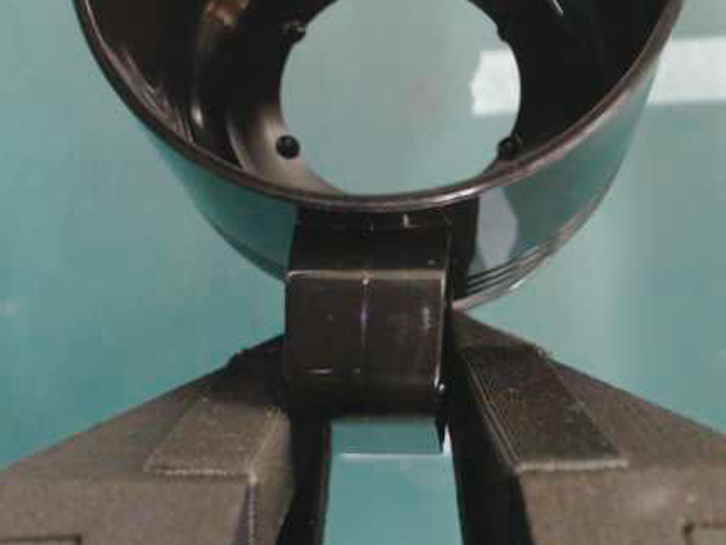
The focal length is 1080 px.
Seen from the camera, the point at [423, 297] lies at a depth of 11.6 centimetres.
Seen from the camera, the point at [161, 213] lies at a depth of 28.1 centimetres.
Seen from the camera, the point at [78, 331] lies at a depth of 27.4 centimetres.
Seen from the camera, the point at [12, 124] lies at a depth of 29.6 centimetres.
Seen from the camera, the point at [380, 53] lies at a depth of 28.3 centimetres.
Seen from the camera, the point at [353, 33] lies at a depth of 28.6 centimetres.
